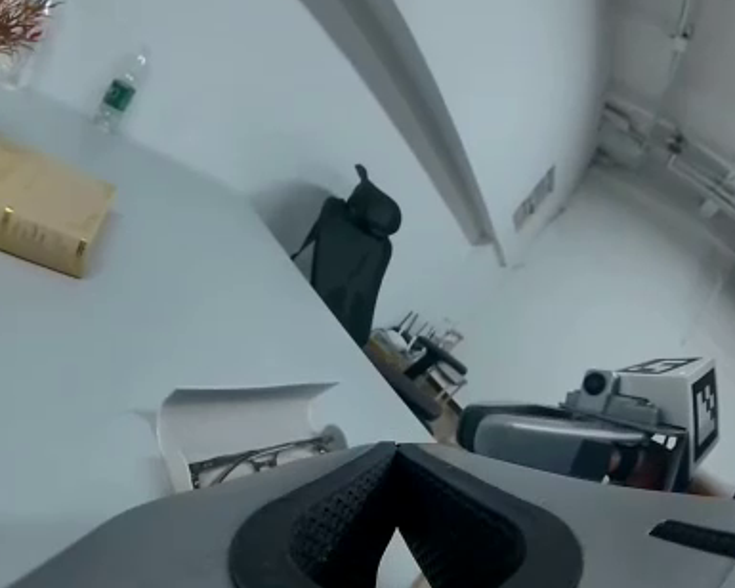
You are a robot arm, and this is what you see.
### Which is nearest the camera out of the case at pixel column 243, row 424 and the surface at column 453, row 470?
surface at column 453, row 470

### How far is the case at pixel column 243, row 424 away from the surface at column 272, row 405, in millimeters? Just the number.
35

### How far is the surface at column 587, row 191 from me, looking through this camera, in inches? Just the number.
93.2

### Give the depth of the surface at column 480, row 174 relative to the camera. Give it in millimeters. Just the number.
1375

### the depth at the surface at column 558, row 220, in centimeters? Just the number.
248.0

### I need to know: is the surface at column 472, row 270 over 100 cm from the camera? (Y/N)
Y

